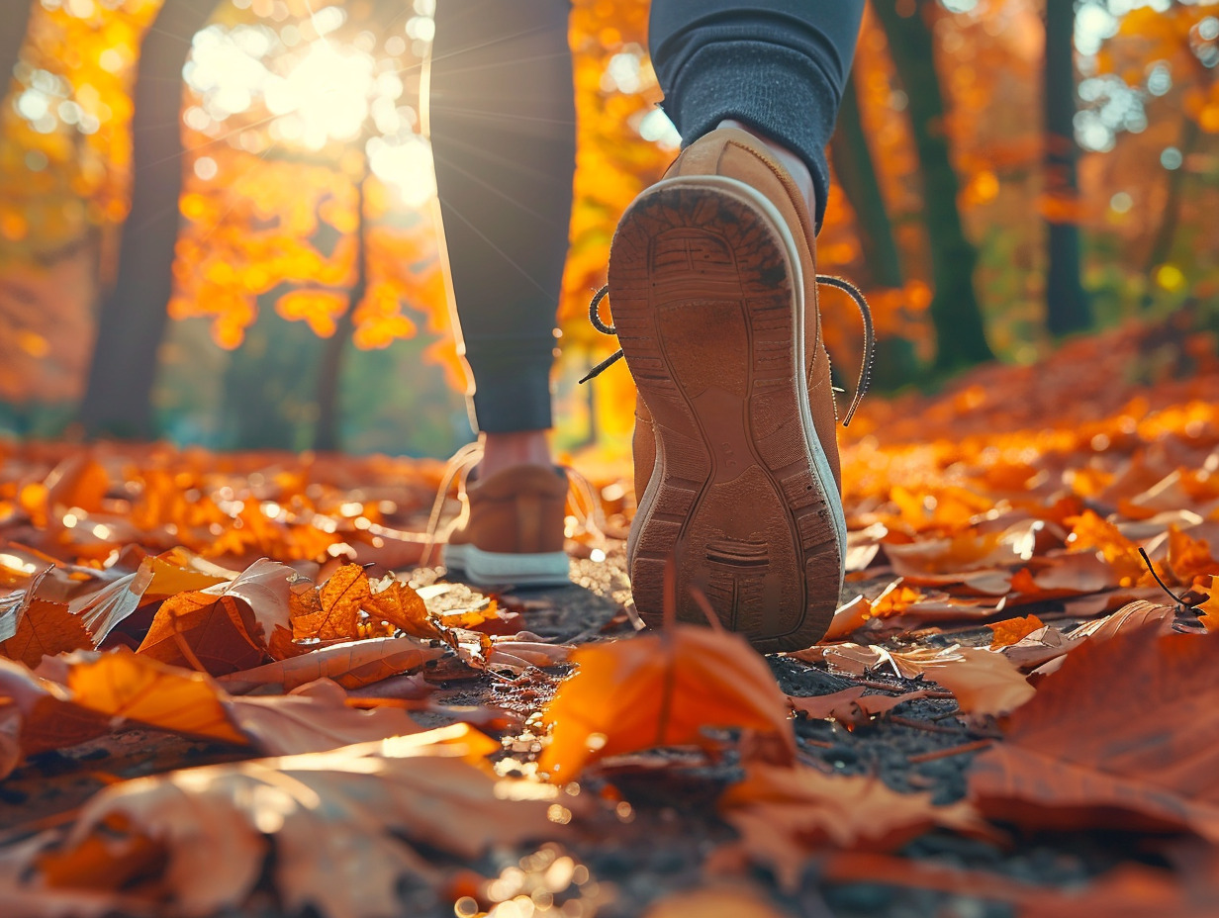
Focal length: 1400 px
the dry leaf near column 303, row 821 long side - 17.8 centimeters.
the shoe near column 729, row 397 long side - 27.1 centimeters.
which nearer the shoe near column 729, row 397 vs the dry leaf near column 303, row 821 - The dry leaf.
